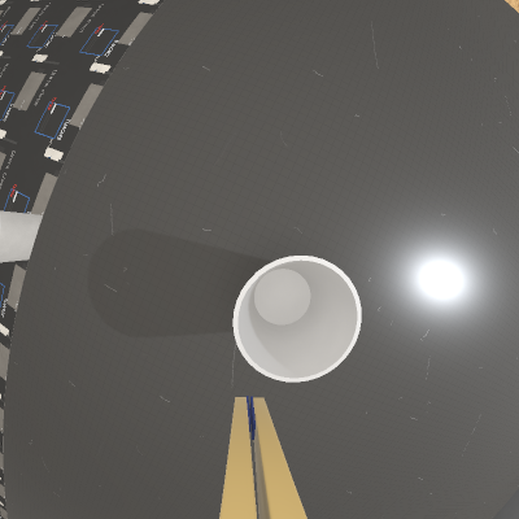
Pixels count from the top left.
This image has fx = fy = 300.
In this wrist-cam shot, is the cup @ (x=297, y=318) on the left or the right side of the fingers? right
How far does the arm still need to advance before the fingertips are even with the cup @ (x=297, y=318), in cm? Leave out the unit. 13.9
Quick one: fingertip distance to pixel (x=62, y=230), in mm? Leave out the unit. 252
